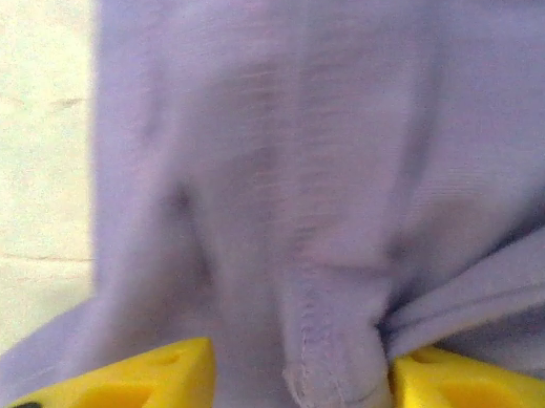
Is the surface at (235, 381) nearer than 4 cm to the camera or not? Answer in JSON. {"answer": false}
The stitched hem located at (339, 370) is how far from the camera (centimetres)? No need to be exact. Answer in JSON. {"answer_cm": 7}
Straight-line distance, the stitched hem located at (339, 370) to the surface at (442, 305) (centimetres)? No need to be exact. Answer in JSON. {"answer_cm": 2}
